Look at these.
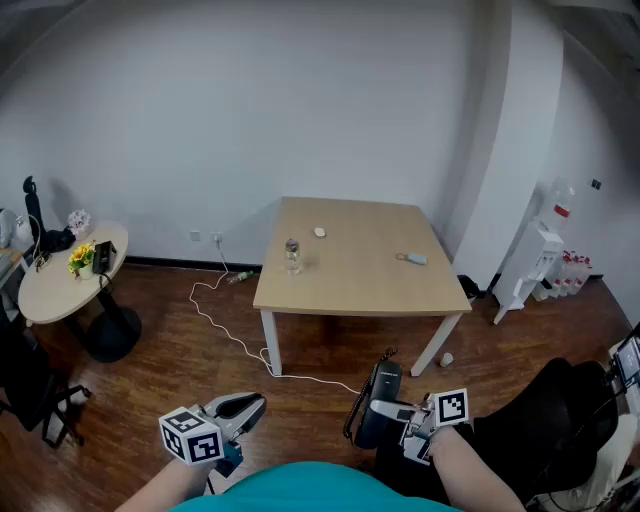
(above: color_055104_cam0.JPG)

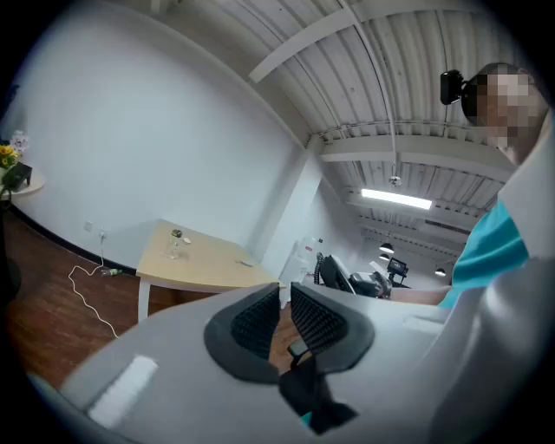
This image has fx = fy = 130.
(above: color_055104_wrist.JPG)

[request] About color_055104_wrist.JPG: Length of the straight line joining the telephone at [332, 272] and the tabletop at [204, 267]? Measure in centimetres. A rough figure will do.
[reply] 69 centimeters.
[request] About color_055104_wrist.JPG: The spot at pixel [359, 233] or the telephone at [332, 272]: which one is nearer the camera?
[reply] The telephone at [332, 272].
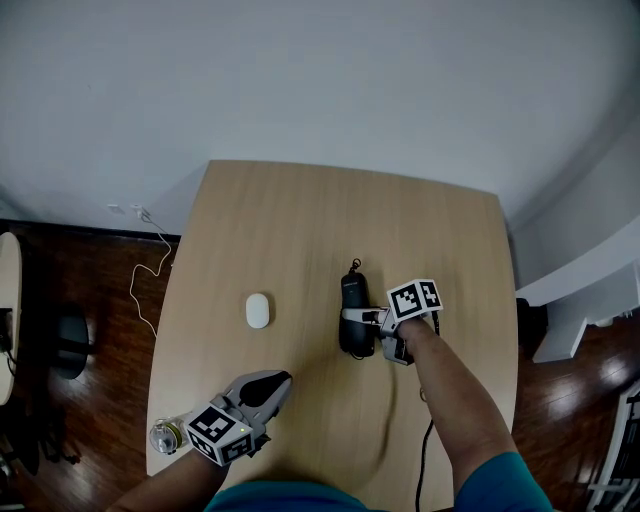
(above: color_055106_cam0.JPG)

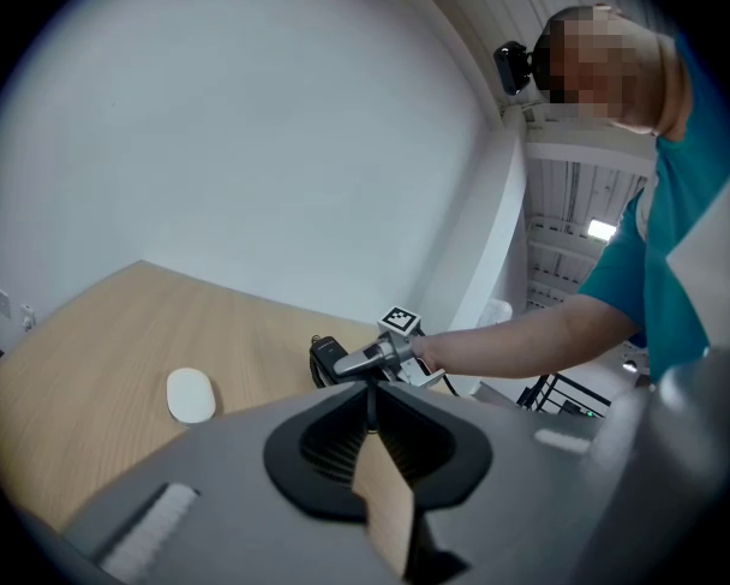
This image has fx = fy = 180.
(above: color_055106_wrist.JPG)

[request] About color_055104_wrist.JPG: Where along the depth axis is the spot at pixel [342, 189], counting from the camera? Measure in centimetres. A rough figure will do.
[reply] 286 centimeters.
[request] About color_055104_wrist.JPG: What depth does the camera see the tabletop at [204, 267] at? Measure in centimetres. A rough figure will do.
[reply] 67 centimeters.
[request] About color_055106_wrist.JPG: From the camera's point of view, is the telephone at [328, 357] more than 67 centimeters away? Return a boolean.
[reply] False
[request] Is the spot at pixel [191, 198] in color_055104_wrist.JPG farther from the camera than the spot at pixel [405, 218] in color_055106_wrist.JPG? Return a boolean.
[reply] True
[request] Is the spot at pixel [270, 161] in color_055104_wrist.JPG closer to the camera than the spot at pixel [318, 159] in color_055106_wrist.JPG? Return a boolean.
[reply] False
